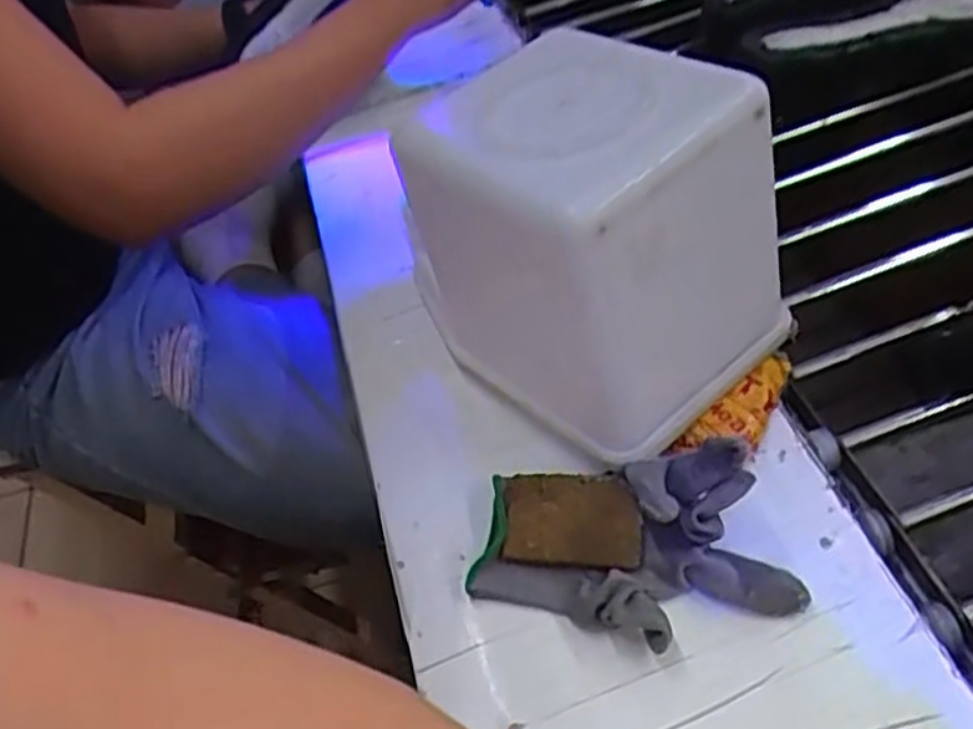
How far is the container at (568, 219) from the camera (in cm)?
45.9
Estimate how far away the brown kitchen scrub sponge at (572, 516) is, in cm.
45.3
